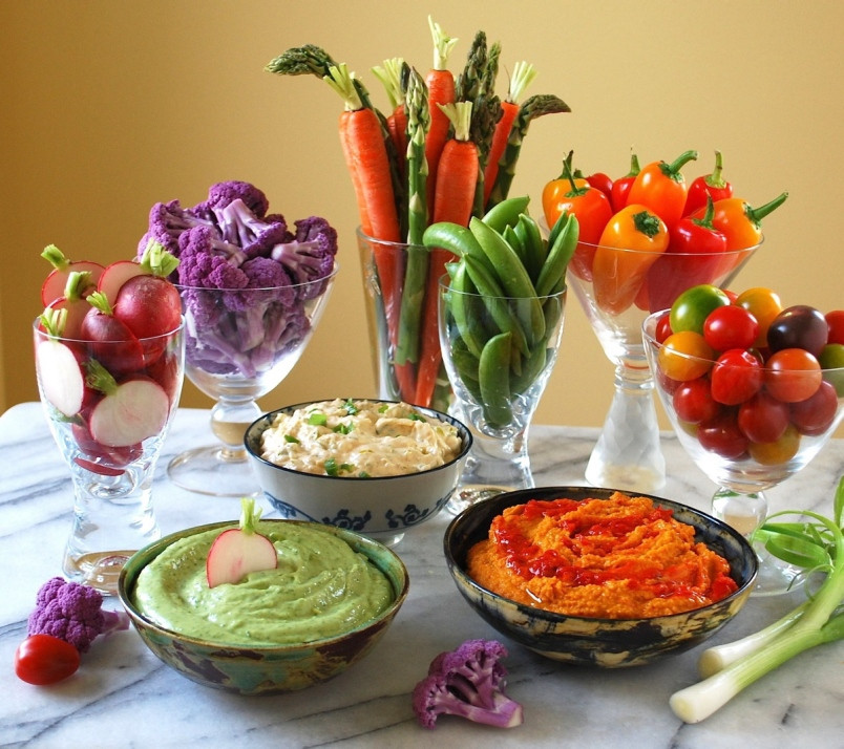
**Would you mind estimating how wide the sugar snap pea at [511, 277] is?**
~16mm.

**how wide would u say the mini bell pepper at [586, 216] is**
~38mm.

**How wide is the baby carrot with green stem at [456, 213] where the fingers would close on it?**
~19mm.

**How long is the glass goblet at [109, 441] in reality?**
~125mm.

